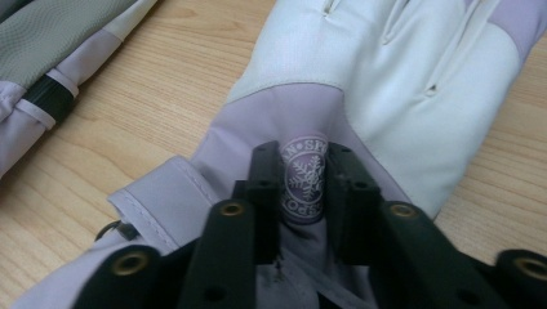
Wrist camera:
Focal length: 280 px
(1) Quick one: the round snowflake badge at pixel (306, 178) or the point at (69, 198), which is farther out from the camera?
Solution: the point at (69, 198)
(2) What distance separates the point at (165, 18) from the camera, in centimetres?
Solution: 18.9 cm
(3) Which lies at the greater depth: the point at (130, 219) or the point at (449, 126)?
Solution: the point at (449, 126)
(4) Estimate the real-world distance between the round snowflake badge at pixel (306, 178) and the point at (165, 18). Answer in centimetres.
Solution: 16.2 cm
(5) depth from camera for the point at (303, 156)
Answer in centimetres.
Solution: 9.3 cm
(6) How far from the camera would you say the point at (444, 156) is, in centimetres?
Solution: 10.2 cm
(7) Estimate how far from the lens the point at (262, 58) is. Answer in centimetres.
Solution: 11.3 cm
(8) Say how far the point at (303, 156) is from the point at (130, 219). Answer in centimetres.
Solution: 5.6 cm
